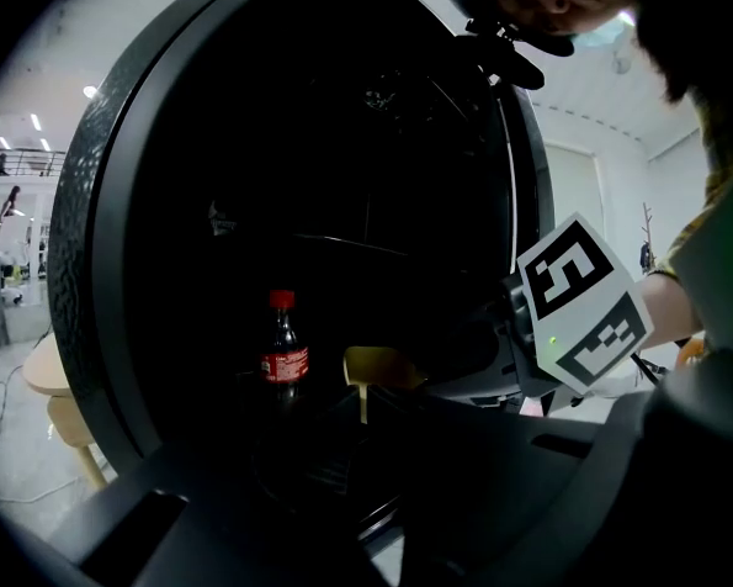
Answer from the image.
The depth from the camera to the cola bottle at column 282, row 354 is 17cm.
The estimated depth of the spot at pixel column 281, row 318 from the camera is 18cm.
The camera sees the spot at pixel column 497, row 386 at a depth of 12cm.
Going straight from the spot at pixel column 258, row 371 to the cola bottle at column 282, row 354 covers 4cm.
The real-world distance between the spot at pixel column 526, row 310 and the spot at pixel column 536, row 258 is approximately 4cm.
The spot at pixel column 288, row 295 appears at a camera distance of 18cm.
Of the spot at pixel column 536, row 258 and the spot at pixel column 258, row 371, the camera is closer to the spot at pixel column 536, row 258.
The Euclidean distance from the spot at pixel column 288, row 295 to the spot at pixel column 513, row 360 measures 21cm.
